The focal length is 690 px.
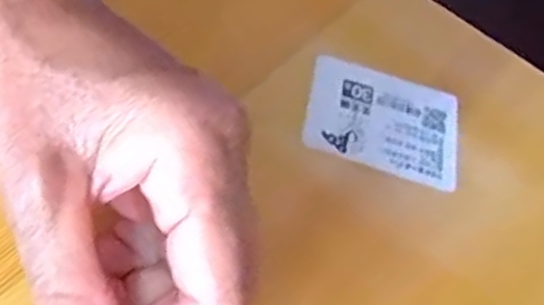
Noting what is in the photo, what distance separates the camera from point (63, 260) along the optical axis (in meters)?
0.169

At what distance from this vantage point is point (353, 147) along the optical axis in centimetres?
27.7

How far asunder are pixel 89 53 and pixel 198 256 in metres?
0.058

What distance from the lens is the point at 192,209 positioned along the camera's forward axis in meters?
0.166

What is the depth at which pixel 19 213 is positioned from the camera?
0.168 metres

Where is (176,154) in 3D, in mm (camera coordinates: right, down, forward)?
(-23, 0, 164)

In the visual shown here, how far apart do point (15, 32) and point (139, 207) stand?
0.215 feet

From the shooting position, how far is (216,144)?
0.167 m

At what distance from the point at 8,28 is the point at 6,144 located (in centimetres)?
3.0

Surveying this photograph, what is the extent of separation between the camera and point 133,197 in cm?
20.4

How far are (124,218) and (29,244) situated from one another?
4.2 cm

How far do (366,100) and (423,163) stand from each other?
0.034 m

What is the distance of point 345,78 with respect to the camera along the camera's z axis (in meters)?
0.294

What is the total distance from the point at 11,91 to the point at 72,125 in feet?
0.061

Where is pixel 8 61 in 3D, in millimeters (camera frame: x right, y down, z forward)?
(-67, -23, 166)

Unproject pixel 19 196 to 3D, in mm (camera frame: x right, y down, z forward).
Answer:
(-64, 11, 166)

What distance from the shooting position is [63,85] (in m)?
0.165

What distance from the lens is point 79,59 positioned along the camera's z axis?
0.167m
